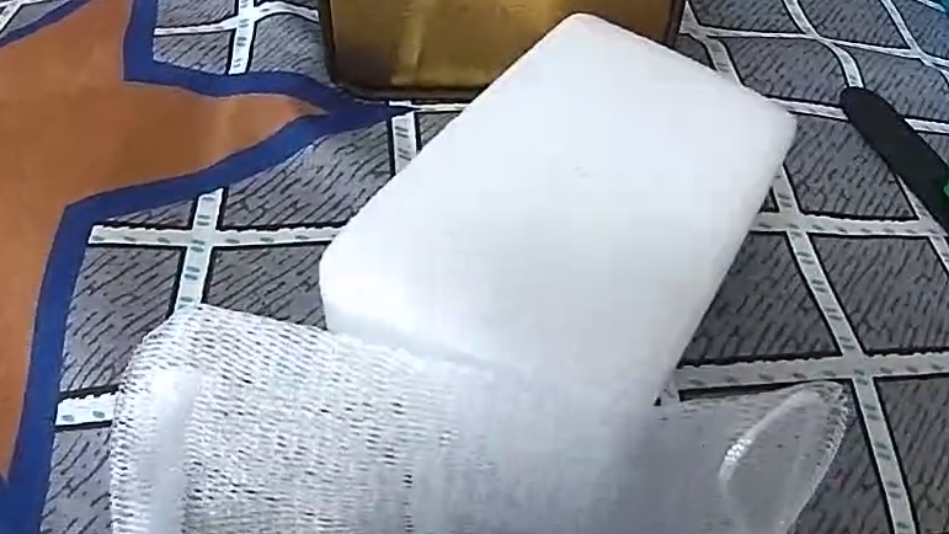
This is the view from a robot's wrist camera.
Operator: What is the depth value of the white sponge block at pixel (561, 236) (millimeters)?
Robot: roughly 107 millimeters
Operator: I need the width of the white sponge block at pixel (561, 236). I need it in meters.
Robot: roughly 0.049 meters
